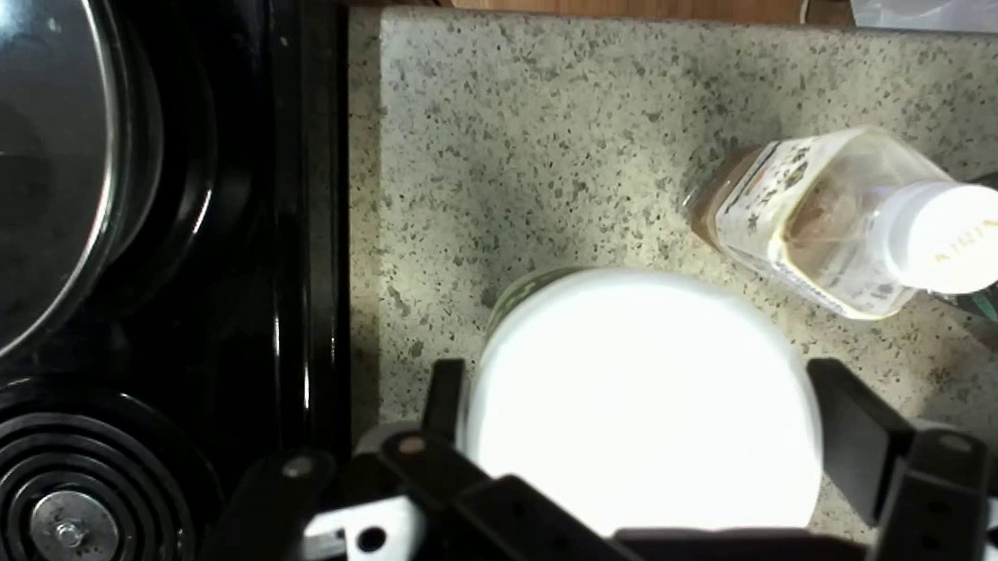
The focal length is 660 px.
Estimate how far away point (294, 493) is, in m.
0.103
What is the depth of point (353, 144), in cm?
39.1
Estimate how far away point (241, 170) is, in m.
0.345
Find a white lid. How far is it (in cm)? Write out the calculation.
Location: (949, 225)
Opposite edges: (939, 291), (953, 182)
Size in pixels = sqrt((953 - 939)^2 + (291 - 182)^2) = 110 px
Actual size ≈ 3.0 cm
Depth = focal length * actual size / size in pixels = 660 * 3.0 / 110 = 18.0 cm
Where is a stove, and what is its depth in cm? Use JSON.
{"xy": [143, 302], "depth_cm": 36.3}
